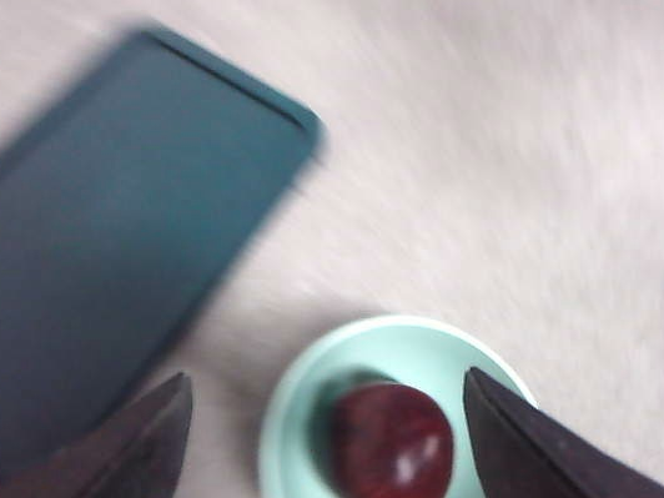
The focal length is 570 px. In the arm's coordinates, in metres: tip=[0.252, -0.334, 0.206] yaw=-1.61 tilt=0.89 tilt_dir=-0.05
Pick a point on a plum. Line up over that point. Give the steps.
Plum: at (395, 452)
Going straight down, the gripper lands at: (333, 486)
Offset right in the picture: about 0.026 m
Offset up in the picture: about 0.009 m
Picture right, in the arm's axes = (cos(yaw), sin(yaw)) = (cos(-1.61), sin(-1.61)) = (-0.039, -0.999)
Picture up, in the arm's axes = (-sin(yaw), cos(yaw)) = (0.999, -0.039)
Move = offset right * picture right + offset up * picture up = 0.026 * (-0.039, -0.999) + 0.009 * (0.999, -0.039) = (0.008, -0.026) m
New position = tip + move = (0.252, -0.334) + (0.008, -0.026) = (0.260, -0.360) m
Length of the move = sqrt(0.008^2 + (-0.026)^2) = 0.027 m
Lined up before the move (within 0.02 m)? 0.027 >= 0.02, so no
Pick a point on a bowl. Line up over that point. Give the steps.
Bowl: at (291, 449)
Going straight down, the gripper lands at: (333, 486)
Offset right in the picture: about -0.020 m
Offset up in the picture: about 0.019 m
Picture right, in the arm's axes = (cos(yaw), sin(yaw)) = (cos(-1.61), sin(-1.61)) = (-0.039, -0.999)
Picture up, in the arm's axes = (-sin(yaw), cos(yaw)) = (0.999, -0.039)
Move = offset right * picture right + offset up * picture up = -0.020 * (-0.039, -0.999) + 0.019 * (0.999, -0.039) = (0.020, 0.019) m
New position = tip + move = (0.252, -0.334) + (0.020, 0.019) = (0.272, -0.315) m
Length of the move = sqrt(0.020^2 + 0.019^2) = 0.028 m
Lined up before the move (within 0.02 m)? 0.028 >= 0.02, so no
